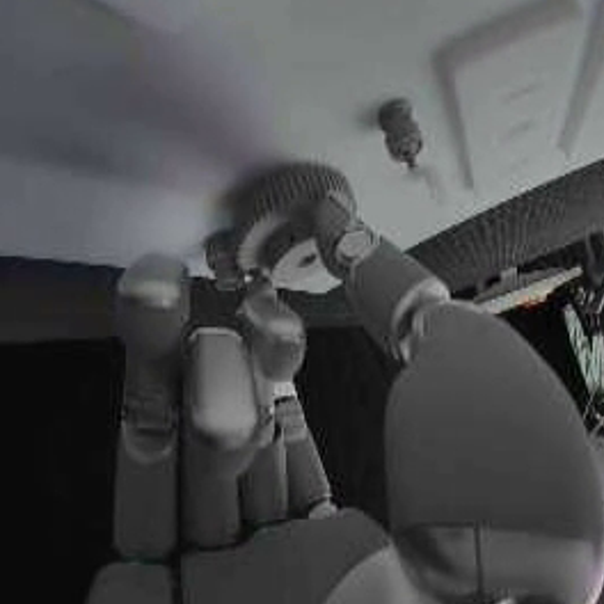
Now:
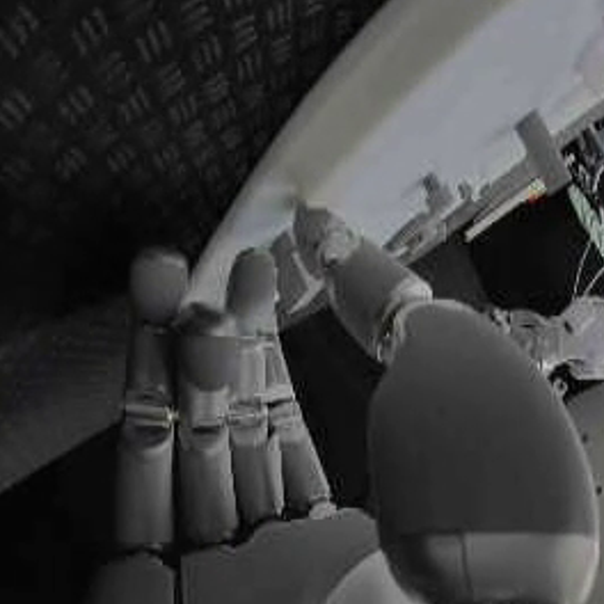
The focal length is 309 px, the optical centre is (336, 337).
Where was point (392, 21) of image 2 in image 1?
out of view
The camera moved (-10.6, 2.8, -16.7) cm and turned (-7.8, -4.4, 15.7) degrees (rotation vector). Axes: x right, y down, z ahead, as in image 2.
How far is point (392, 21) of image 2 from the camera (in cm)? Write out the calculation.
Match in image 1: out of view, so can't triangulate
Estimated depth ≈ 5.8 cm
